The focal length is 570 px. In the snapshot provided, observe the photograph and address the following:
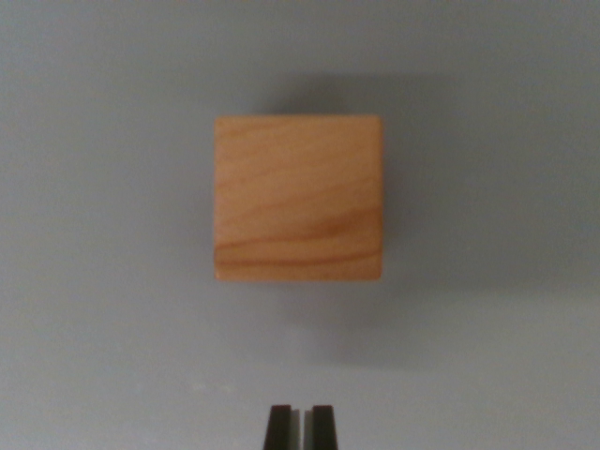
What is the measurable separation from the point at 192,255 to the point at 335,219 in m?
0.064

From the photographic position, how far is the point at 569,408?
0.636ft

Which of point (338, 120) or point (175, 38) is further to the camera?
point (175, 38)

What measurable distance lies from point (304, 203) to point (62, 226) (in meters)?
0.091

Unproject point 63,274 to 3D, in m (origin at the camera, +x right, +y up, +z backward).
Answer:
(-0.080, -0.014, -0.192)

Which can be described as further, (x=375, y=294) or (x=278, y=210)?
(x=375, y=294)

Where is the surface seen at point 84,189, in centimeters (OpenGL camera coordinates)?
(-7.3, 1.4, -19.1)

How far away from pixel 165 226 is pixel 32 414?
0.078m

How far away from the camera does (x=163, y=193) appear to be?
0.627 feet

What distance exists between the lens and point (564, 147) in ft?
0.625

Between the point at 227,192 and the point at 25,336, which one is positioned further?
the point at 25,336

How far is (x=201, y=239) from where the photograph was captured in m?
0.192

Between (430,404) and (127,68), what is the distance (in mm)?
151

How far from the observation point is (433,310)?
0.193 m

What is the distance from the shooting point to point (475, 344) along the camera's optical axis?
193 mm

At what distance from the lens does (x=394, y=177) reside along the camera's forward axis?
19.1 centimetres

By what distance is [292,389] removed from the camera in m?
0.194

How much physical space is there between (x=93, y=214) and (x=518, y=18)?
0.506ft

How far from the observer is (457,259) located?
0.630 ft

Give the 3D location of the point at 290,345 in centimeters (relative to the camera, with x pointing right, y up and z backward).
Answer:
(-0.5, -3.9, -19.3)

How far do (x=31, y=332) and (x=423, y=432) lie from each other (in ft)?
0.444
